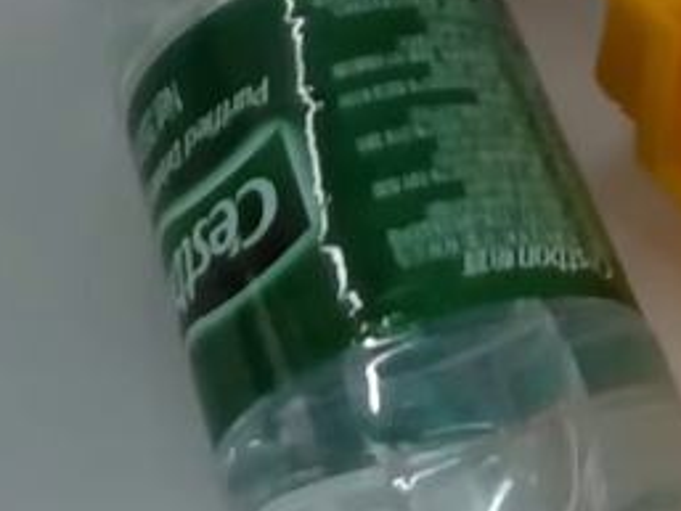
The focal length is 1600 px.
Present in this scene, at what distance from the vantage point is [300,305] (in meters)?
0.194

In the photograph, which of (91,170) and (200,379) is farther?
(91,170)

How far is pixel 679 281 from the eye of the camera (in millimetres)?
255

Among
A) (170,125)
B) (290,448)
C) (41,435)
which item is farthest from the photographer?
(41,435)

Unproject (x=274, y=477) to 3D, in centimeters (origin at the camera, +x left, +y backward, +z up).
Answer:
(0.8, -19.2, -2.7)

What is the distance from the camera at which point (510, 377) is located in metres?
0.186

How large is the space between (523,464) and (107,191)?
10.6 centimetres

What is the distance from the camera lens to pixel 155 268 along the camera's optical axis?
0.257 m

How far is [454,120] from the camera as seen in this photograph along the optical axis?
203 millimetres

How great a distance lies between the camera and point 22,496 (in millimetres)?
239

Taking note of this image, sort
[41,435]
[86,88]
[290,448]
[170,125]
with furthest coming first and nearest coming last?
[86,88]
[41,435]
[170,125]
[290,448]

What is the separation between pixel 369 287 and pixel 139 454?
66 mm

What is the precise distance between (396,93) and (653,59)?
35 mm

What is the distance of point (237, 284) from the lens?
20.0 centimetres

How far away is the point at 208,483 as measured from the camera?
240 millimetres

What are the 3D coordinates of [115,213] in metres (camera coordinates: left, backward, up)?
(0.037, -0.262, 0.007)

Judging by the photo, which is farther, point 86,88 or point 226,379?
point 86,88

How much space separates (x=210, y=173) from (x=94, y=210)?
6.0cm

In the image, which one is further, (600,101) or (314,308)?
(600,101)

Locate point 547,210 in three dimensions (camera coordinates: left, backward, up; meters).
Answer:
(-0.026, -0.201, 0.006)

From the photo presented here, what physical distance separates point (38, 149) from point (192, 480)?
0.065 meters

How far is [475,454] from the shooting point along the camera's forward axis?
18.3 centimetres
